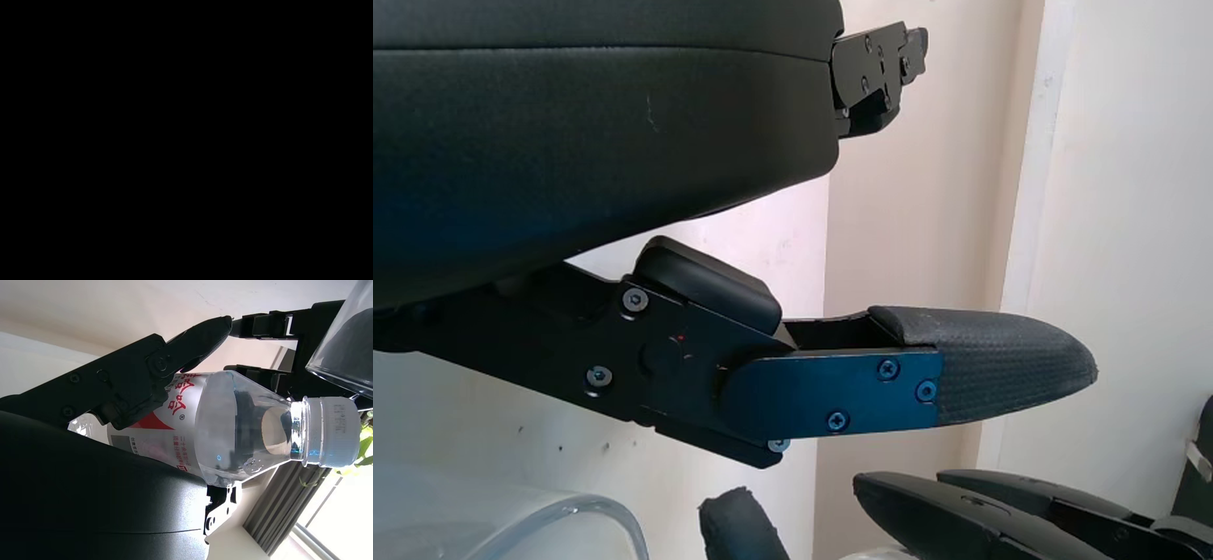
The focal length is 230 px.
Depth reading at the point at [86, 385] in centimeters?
7.7 centimeters
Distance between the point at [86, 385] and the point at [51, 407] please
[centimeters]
1.3 centimeters
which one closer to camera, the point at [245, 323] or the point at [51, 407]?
The point at [51, 407]
